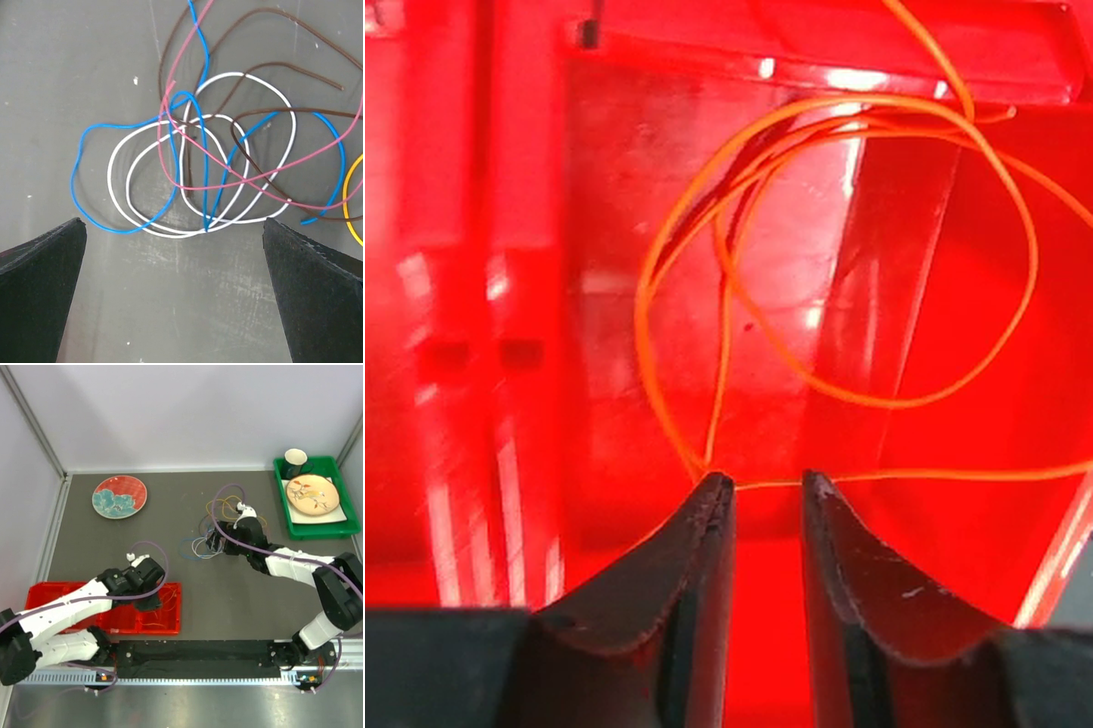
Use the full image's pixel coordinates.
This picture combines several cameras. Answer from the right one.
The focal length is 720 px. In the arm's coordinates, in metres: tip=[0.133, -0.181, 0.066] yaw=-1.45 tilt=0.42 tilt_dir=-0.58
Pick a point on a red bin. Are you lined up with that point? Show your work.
Red bin: pixel (385, 323)
Spot straight below the gripper: (710, 361)
Gap right in the picture ≈ -0.078 m
Gap up in the picture ≈ 0.023 m
Picture right, in the arm's axes = (cos(yaw), sin(yaw)) = (cos(-1.45), sin(-1.45)) = (0.121, -0.993)
Picture up, in the arm's axes = (-sin(yaw), cos(yaw)) = (0.993, 0.121)
Move = gap right × picture right + gap up × picture up = -0.078 × (0.121, -0.993) + 0.023 × (0.993, 0.121) = (0.013, 0.080) m
Target = tip + move = (0.133, -0.181) + (0.013, 0.080) = (0.146, -0.101) m
Length of the move = √(0.013² + 0.080²) = 0.081 m
Lined up (within 0.02 m)? 0.081 ≥ 0.02, so no
